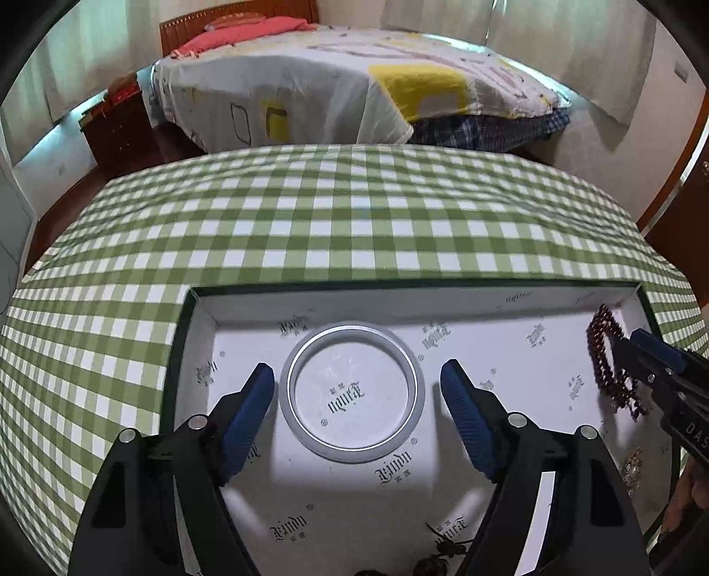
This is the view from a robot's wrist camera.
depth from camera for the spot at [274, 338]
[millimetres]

139 mm.

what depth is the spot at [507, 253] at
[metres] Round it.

0.18 m.

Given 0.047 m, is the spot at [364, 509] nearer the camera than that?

No.

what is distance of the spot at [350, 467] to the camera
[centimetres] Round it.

11 cm.

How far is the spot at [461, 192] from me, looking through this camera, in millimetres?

229 mm.

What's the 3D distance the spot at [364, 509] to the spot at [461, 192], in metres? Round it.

0.25 m.

